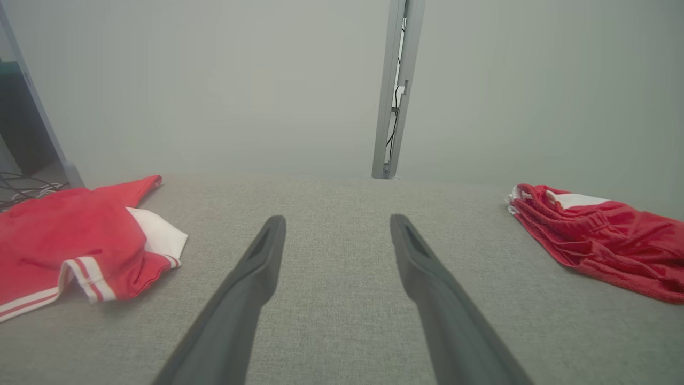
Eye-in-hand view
1. For my depth test, please say which of the surface at column 495, row 254 and the surface at column 122, row 41 is the farther object.
The surface at column 122, row 41
2. The surface at column 166, row 236 and the surface at column 526, row 133: which one is nearer to the camera?
The surface at column 166, row 236
3. Check whether the distance from the camera to the surface at column 464, row 42 exceeds 90 centimetres. Answer yes or no.
No
4. what is distance of the surface at column 605, row 49 to the camera
Round it. Write numbers in words.
Fifty-eight centimetres
